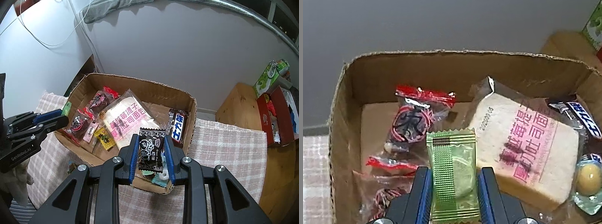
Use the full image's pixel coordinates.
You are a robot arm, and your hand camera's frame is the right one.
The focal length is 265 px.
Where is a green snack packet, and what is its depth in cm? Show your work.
Pixel: (452, 173)
Opposite edges: (451, 129), (455, 223)
Size in the image = √((455 − 451)² + (223 − 129)²) = 94 px
True size ≈ 4.7 cm
Distance from the camera = focal length × true size ÷ size in the image = 265 × 4.7 ÷ 94 = 13.2 cm
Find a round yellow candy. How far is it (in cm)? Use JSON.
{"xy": [588, 174], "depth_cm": 21.1}
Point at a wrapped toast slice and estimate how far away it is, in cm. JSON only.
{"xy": [528, 147], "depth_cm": 21.2}
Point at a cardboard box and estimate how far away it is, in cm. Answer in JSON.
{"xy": [340, 122], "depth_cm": 18.6}
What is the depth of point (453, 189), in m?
0.122
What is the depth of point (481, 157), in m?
0.205
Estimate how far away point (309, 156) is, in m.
0.212
